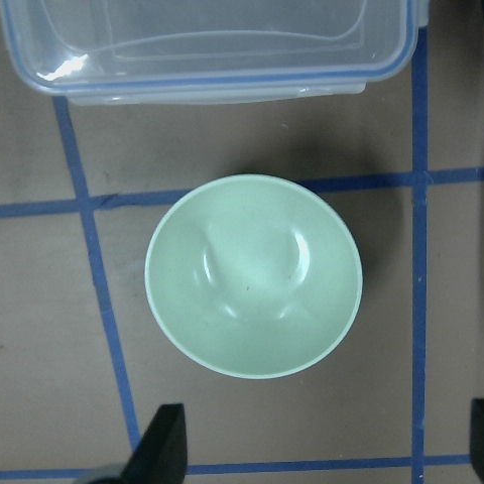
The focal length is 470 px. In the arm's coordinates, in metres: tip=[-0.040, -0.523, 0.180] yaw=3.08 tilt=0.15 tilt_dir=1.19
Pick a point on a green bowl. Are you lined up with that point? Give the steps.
Green bowl: pixel (254, 273)
Where the gripper would land: (319, 264)
Offset right in the picture ≈ -0.046 m
Offset up in the picture ≈ -0.012 m
Picture right, in the arm's axes = (cos(yaw), sin(yaw)) = (cos(3.08), sin(3.08)) = (-0.998, 0.062)
Picture up, in the arm's axes = (-sin(yaw), cos(yaw)) = (-0.062, -0.998)
Move = offset right × picture right + offset up × picture up = -0.046 × (-0.998, 0.062) + (-0.012) × (-0.062, -0.998) = (0.047, 0.009) m
Target = tip + move = (-0.040, -0.523) + (0.047, 0.009) = (0.007, -0.514) m
Distance to move = √(0.047² + 0.009²) = 0.048 m
Lined up (within 0.02 m)? 0.048 ≥ 0.02, so no
